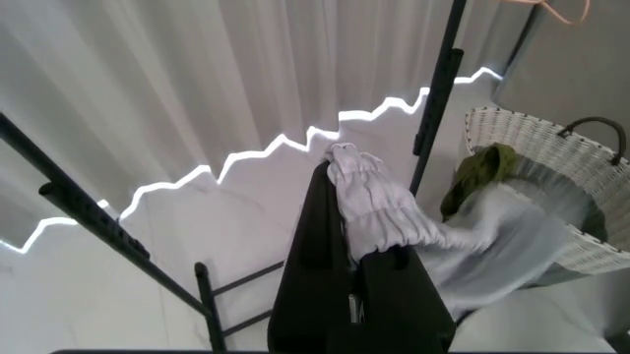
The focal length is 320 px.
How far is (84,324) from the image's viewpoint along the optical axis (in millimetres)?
1051

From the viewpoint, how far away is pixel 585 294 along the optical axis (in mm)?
1043

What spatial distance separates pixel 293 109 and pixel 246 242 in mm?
580

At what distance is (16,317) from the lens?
42.30 inches

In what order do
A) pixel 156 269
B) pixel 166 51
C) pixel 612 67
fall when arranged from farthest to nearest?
pixel 612 67
pixel 166 51
pixel 156 269

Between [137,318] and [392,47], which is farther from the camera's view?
[392,47]

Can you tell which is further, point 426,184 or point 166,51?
point 426,184

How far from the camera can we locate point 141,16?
894 mm

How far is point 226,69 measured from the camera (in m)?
1.117

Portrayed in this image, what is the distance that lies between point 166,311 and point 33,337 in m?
0.439

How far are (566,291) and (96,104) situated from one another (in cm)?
167.0

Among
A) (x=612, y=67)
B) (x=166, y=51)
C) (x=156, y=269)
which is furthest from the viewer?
(x=612, y=67)

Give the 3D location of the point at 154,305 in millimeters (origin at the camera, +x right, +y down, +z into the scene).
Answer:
(-558, 441, 1078)

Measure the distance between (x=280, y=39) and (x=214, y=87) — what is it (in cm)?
29.2

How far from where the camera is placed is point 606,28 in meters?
1.152

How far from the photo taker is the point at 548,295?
3.434 ft

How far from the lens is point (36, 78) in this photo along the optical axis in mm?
902

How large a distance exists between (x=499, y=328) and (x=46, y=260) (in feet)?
5.354

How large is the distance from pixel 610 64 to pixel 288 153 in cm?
128.9

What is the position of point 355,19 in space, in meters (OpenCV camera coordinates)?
(0.148, -0.592, 1.185)

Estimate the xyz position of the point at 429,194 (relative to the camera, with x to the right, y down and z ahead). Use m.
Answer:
(0.464, 0.069, 1.303)

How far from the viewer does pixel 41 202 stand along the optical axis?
1195mm
